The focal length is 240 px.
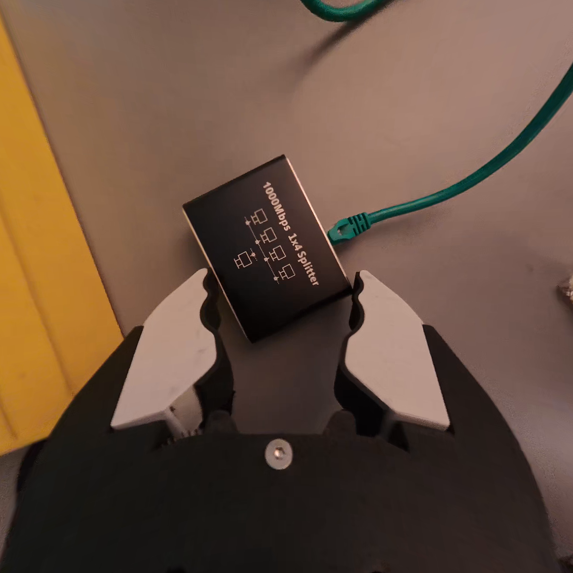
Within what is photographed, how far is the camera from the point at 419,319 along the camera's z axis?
9.0 centimetres

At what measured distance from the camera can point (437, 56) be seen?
15.3 cm

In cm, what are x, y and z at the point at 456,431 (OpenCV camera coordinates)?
(4.0, 3.5, 5.7)

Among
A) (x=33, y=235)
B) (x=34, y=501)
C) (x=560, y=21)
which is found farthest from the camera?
(x=560, y=21)

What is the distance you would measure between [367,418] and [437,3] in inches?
9.57

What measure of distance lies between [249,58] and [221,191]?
3.97 inches

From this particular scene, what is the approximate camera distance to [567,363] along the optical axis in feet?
0.503

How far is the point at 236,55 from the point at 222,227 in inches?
4.75

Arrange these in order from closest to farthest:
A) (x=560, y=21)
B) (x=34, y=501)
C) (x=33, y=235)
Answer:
(x=34, y=501)
(x=33, y=235)
(x=560, y=21)

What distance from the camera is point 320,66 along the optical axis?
0.504 ft

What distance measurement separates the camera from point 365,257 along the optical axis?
0.155m

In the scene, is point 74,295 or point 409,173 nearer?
point 74,295

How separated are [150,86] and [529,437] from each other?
0.331 meters

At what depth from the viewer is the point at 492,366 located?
15.4 centimetres

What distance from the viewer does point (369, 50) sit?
0.153 m

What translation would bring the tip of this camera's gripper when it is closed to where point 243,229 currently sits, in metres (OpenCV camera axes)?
(-0.022, -0.021, -0.018)

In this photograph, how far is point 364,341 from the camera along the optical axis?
81mm

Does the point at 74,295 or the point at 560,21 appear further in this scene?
the point at 560,21

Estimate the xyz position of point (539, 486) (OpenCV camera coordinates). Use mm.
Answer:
(162, 129, 154)

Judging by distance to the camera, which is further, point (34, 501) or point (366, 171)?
point (366, 171)

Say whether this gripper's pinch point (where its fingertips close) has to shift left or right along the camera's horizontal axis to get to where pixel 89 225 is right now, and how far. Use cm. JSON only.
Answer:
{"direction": "left", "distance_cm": 12.7}

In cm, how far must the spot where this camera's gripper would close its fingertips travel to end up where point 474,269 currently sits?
12.1

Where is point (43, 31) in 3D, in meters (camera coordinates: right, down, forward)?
(-0.156, -0.164, 0.154)

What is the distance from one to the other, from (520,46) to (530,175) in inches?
3.21

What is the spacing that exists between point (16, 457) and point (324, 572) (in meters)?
0.231

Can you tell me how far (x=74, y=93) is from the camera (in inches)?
6.09

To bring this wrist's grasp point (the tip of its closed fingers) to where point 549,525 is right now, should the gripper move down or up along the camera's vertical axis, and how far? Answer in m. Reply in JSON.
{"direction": "down", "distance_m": 0.053}
